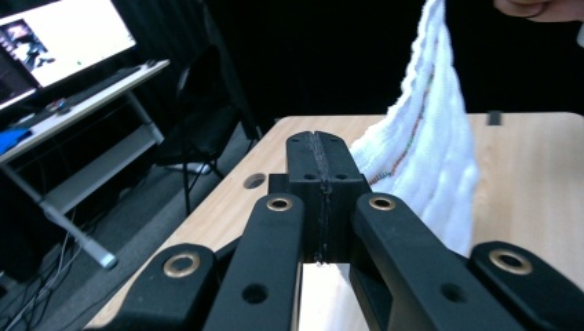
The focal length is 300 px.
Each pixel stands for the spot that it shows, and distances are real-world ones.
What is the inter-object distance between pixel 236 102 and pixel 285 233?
5.143 feet

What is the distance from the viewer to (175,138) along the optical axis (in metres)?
1.56

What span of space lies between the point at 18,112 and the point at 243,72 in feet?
4.43

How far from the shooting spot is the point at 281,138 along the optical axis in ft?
2.38

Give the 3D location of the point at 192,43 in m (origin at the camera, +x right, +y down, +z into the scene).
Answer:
(-0.678, -0.836, 2.044)

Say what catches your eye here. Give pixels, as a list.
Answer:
- towel [427,159]

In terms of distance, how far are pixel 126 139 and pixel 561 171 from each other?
2379 mm

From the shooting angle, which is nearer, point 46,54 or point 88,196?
point 46,54

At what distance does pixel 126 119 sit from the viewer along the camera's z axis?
2146 millimetres

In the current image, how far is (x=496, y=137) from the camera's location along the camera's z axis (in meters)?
0.50

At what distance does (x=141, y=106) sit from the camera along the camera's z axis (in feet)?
6.74

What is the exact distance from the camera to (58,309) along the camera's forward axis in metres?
1.44

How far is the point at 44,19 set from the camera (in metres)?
1.65

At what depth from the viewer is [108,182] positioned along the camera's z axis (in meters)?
2.05

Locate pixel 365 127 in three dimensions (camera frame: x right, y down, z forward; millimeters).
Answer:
(163, -81, 650)

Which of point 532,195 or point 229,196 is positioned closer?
point 532,195

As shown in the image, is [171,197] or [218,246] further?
[171,197]

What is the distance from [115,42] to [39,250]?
4.551 ft
